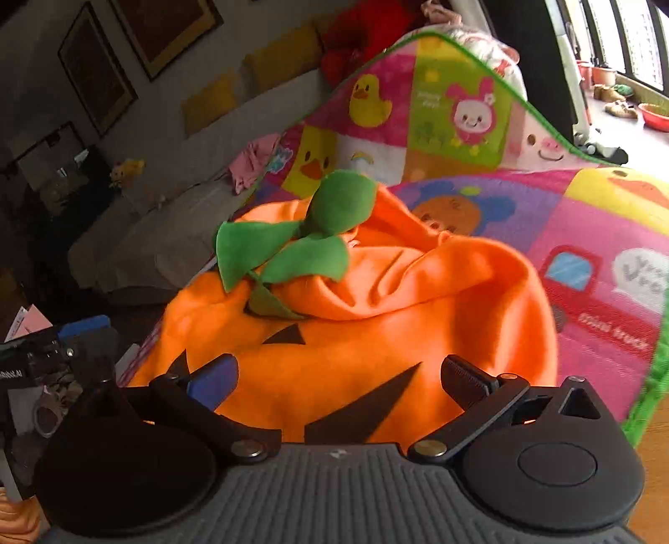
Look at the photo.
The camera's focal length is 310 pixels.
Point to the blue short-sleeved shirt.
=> This photo doesn't show any blue short-sleeved shirt.
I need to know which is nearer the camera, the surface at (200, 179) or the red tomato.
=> I don't see any red tomato in this image.
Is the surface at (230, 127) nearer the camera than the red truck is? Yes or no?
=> No.
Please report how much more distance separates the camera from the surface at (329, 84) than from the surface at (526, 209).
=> Something like 79.1 centimeters.
